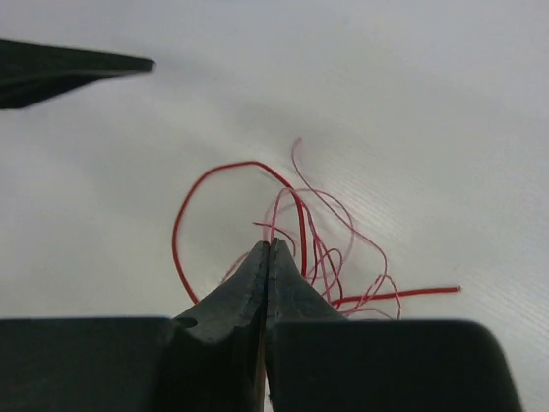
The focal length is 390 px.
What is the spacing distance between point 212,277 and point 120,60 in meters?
0.186

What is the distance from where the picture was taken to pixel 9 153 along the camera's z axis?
43.4cm

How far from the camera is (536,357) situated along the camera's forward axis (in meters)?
0.229

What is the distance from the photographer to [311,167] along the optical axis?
1.001ft

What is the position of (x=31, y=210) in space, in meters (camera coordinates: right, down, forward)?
(-0.249, 0.004, 0.403)

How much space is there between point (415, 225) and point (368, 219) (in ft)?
0.108

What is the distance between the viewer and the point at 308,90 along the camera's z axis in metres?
0.319

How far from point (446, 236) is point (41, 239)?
37.1cm

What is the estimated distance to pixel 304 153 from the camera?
30.9cm

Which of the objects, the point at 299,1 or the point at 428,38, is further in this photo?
the point at 299,1

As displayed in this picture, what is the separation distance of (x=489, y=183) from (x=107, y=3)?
1.401ft

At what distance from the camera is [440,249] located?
10.23 inches

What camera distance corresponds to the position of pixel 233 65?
351 mm

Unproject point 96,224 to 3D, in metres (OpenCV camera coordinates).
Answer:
(-0.167, 0.017, 0.369)

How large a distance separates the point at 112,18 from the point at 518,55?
39.4cm

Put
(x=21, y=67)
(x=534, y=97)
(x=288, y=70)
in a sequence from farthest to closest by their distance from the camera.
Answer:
(x=288, y=70) → (x=534, y=97) → (x=21, y=67)

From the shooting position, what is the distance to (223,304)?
0.281ft

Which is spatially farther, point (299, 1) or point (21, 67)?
point (299, 1)

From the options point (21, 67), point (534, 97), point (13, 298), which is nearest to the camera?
point (21, 67)

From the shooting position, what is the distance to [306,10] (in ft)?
1.102

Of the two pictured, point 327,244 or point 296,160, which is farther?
point 296,160

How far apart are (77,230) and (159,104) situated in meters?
0.144

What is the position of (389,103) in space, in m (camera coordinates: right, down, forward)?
(0.088, -0.079, 0.293)
